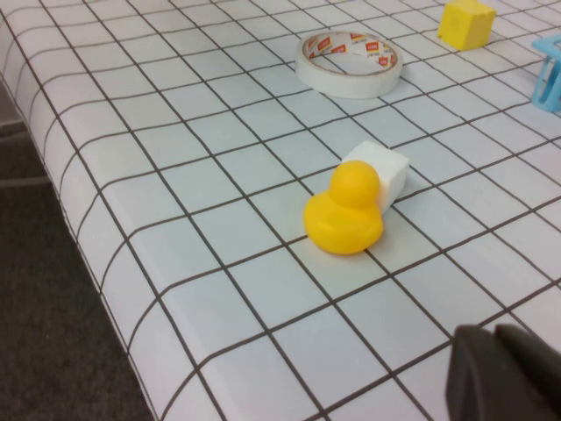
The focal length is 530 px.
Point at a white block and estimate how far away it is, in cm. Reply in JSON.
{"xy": [390, 164], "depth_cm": 31.9}
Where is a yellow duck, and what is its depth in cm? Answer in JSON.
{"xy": [344, 224], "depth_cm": 29.0}
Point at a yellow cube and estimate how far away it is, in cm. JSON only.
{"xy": [466, 24], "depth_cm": 50.5}
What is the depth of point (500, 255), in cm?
31.1
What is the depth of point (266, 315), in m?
0.27
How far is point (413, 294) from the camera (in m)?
0.28
